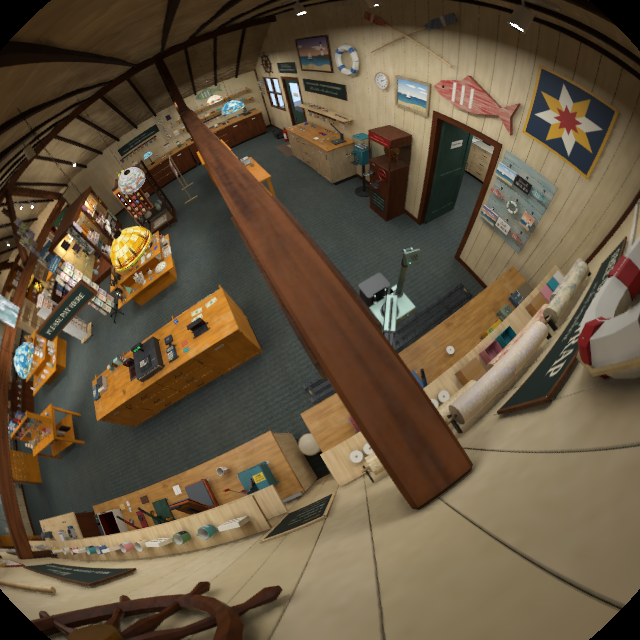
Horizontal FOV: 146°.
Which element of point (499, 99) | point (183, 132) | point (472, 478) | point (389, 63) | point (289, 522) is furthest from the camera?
point (183, 132)

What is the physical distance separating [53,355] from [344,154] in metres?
8.190

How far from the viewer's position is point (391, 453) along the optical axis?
0.553 m

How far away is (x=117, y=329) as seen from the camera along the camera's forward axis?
4112 millimetres

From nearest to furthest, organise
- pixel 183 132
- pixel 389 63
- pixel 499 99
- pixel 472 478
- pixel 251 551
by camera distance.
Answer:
pixel 472 478
pixel 251 551
pixel 499 99
pixel 389 63
pixel 183 132

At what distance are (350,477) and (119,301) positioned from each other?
15.923 feet

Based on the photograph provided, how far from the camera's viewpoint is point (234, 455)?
204.2 cm

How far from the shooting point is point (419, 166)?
10.319ft

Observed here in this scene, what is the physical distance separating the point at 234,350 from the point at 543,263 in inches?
154.33

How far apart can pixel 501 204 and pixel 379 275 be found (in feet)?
6.391

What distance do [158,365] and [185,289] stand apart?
6.999 ft

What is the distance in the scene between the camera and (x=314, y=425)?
208.6 centimetres

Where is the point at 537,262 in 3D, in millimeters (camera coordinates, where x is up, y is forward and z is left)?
(690, 2174, -2609)

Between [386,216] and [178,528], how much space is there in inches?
189.74

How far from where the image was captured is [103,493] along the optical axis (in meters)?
2.629

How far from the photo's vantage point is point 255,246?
91.4 cm

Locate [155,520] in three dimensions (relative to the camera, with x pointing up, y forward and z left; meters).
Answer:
(-2.113, 1.645, 1.734)

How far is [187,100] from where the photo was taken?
16.159 ft

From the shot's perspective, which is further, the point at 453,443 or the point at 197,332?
the point at 197,332

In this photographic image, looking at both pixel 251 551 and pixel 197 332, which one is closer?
pixel 251 551

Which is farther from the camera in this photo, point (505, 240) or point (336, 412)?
point (505, 240)

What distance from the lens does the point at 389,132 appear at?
284.6cm

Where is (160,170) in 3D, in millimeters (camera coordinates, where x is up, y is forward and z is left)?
(4758, 5899, 5077)
